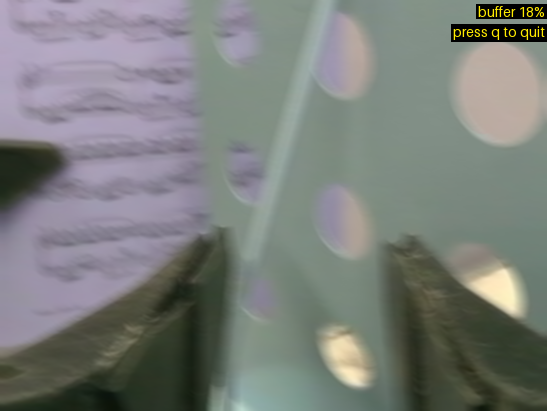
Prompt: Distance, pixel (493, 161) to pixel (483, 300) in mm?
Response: About 35 millimetres

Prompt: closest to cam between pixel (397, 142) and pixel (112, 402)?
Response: Pixel (112, 402)

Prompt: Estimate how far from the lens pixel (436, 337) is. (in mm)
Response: About 91 millimetres

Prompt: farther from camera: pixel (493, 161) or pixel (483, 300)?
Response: Pixel (493, 161)

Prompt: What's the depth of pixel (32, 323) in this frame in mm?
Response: About 396 millimetres

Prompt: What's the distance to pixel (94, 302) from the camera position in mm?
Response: About 400 millimetres

